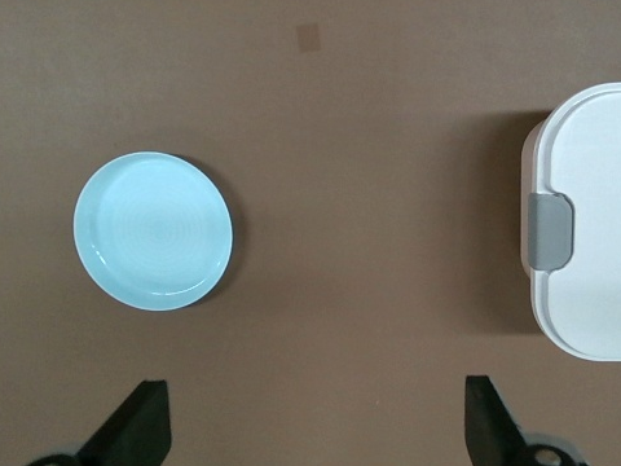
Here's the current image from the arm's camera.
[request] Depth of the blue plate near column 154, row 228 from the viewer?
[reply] 586 millimetres
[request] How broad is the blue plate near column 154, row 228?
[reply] 187 millimetres
